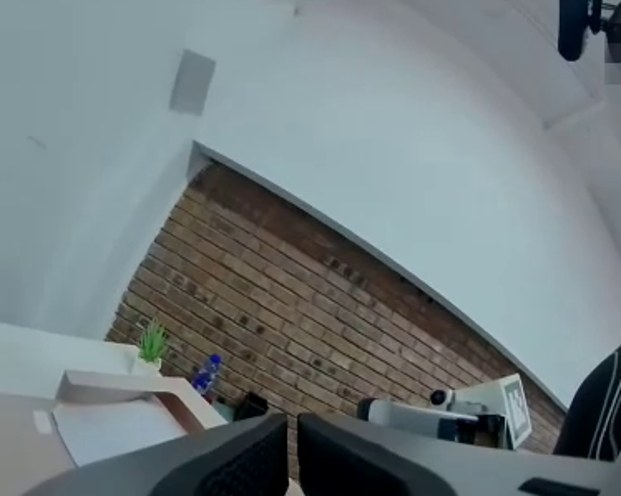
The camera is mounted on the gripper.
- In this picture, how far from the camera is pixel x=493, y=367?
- about 1178 mm
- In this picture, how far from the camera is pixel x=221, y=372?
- about 894 mm
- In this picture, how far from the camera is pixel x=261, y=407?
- about 814 mm
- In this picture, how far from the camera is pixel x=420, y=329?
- about 1111 mm
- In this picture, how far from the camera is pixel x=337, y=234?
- about 1101 mm
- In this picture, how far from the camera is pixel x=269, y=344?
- about 957 mm
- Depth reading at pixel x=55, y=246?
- about 587 mm
